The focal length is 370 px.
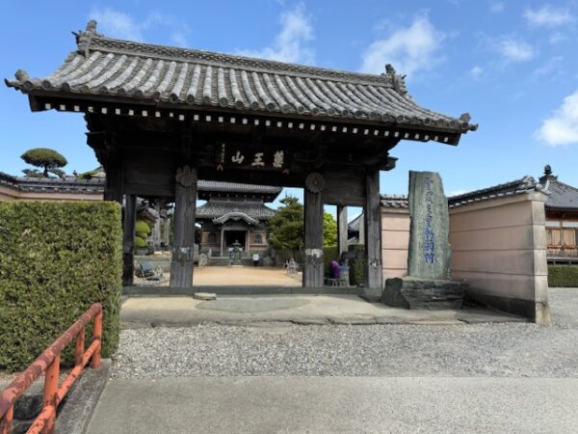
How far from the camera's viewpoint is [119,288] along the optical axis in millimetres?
3998

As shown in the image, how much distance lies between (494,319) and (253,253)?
2897 centimetres

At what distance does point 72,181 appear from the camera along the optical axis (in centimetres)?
884

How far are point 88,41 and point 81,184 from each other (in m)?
3.18

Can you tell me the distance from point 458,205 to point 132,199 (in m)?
7.37

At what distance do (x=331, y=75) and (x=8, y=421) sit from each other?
972 centimetres

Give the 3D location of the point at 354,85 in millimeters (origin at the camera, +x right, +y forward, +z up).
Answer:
(1717, 9883, 3472)

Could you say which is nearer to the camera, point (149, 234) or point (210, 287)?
point (210, 287)

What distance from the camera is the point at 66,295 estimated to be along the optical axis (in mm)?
3500

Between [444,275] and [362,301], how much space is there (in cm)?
175

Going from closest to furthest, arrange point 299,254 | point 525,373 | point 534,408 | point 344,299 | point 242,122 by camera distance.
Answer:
point 534,408 < point 525,373 < point 242,122 < point 344,299 < point 299,254

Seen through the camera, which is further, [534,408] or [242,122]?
[242,122]

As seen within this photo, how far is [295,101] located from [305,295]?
4.06 metres

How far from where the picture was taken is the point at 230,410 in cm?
298

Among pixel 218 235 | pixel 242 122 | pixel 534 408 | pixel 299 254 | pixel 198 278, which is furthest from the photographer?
pixel 218 235

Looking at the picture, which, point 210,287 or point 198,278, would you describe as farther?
point 198,278

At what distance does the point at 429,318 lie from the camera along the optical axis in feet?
20.9

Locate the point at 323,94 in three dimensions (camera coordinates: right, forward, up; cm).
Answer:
(77, 845, 275)

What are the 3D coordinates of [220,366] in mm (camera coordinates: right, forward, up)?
(-738, 4008, -1604)

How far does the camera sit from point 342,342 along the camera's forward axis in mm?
4961

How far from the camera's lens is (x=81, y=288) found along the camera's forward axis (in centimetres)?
354

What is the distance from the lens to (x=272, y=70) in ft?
30.9

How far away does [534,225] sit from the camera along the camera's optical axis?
6.78 metres
